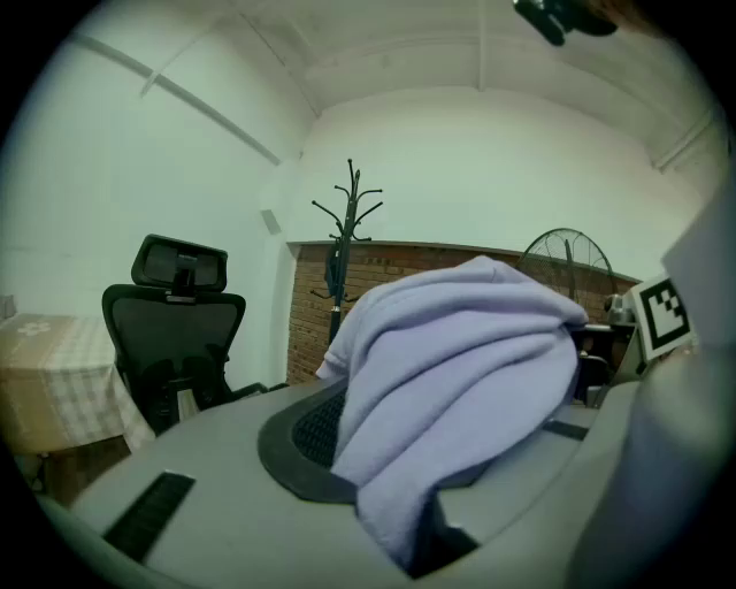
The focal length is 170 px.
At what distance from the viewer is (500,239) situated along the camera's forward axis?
0.829 meters

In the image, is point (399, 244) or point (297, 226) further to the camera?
point (297, 226)

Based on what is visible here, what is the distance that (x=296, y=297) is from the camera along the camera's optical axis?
147.0cm

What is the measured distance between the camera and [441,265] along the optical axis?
107.5 cm

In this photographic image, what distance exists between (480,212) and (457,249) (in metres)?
0.269

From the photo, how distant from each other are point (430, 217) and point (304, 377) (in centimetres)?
160.7

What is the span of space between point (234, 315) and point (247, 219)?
937 millimetres

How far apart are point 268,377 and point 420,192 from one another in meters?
1.870

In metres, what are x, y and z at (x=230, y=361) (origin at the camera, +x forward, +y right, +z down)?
(1.100, -1.103, 0.549)

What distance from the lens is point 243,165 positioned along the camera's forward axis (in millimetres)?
958

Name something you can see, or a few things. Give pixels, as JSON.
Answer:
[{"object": "cloth", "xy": [460, 381]}]

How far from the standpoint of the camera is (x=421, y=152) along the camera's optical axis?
100.1 centimetres

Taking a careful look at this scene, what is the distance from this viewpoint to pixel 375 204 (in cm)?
109.9

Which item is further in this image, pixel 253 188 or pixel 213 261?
pixel 253 188

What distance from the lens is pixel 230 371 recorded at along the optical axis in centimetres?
109.6

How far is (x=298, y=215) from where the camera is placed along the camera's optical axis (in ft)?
4.359

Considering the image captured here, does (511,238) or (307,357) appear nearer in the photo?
(511,238)

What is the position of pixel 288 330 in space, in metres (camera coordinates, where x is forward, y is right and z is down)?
(1.482, -0.752, 0.350)
